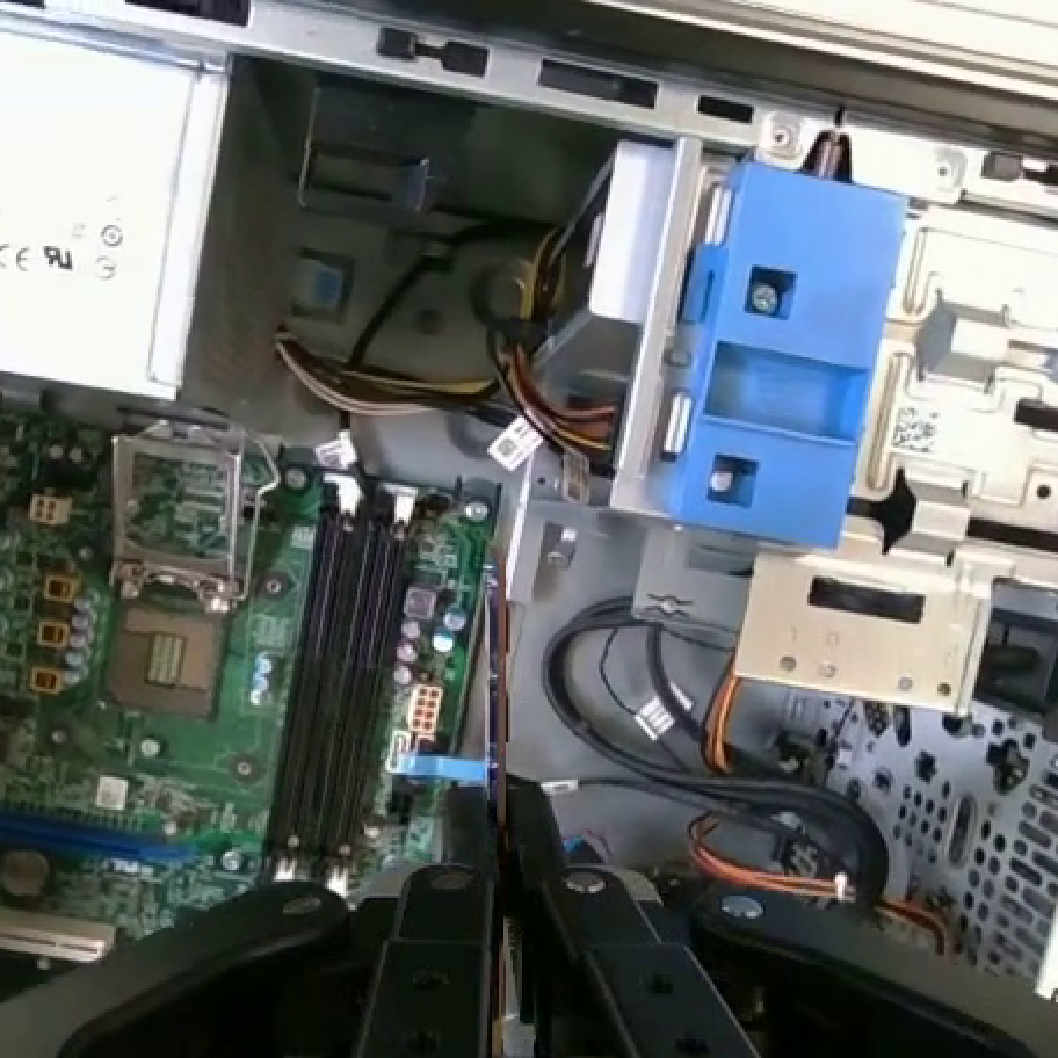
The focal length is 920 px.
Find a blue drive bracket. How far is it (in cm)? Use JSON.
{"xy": [790, 295], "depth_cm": 20.8}
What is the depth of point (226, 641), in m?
0.36
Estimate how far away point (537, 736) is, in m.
0.39
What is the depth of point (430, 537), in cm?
36.2
